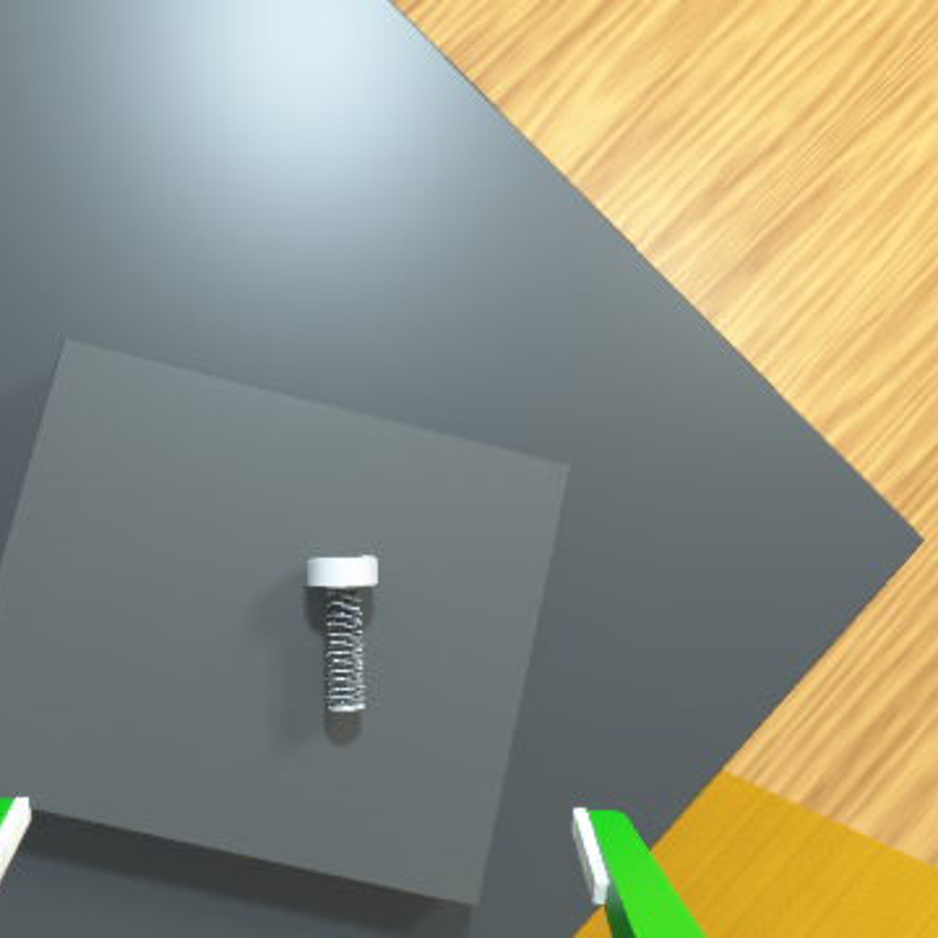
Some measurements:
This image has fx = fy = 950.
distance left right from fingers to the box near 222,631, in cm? left by 3.5 centimeters
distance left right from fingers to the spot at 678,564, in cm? right by 13.0 centimeters
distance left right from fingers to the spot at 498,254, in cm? right by 6.3 centimeters
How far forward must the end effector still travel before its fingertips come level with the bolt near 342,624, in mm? 118 millimeters
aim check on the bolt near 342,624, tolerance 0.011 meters no
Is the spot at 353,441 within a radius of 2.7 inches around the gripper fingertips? no
